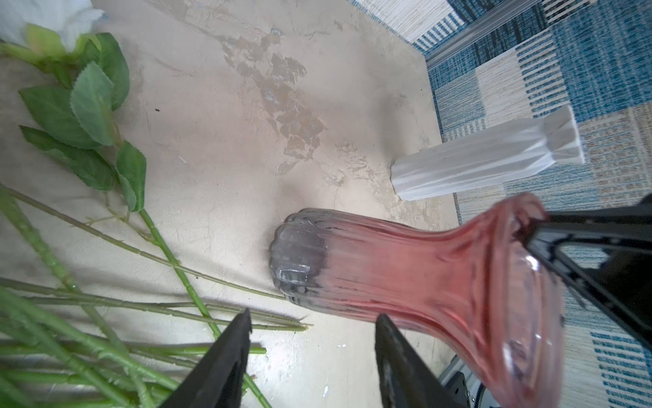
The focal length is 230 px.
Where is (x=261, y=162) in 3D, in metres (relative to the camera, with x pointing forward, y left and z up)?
(0.276, 0.062, 0.040)

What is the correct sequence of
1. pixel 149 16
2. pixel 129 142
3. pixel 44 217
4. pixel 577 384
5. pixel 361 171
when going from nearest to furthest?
1. pixel 44 217
2. pixel 129 142
3. pixel 149 16
4. pixel 361 171
5. pixel 577 384

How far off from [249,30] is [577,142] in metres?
0.417

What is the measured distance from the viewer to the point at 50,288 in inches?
6.11

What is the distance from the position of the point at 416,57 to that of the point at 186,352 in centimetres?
76.8

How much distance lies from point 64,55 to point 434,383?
0.269 meters

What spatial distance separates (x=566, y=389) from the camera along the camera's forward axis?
1.647 ft

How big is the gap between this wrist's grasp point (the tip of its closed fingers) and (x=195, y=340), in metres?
0.167

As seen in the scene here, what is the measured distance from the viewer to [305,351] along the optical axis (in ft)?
0.883

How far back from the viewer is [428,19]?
1.875 feet

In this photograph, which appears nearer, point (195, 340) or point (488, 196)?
point (195, 340)

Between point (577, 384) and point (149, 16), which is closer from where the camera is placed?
point (149, 16)

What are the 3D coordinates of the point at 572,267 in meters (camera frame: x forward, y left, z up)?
(0.128, -0.145, -0.036)

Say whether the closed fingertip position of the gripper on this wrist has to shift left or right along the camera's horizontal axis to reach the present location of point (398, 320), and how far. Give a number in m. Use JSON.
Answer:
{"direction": "right", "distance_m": 0.050}

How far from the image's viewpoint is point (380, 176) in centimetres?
42.5

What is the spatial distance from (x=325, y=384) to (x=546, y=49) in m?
0.775

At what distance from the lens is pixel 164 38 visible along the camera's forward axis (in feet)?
0.767

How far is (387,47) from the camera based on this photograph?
21.10 inches

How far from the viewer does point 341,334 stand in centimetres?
30.7

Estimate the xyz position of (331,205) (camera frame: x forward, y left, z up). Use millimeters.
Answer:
(335, -27, -12)

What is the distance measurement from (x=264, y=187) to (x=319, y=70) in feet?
0.717

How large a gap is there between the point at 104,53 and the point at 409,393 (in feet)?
0.857

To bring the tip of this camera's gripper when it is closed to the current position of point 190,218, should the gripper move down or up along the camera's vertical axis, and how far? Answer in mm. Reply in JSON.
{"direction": "up", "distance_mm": 32}

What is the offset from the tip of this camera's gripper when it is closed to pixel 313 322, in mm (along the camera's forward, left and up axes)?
(188, -1, -94)

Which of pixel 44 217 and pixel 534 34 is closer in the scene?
pixel 44 217

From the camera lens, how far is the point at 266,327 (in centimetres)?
24.3

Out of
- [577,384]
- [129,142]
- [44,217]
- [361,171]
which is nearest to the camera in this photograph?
[44,217]
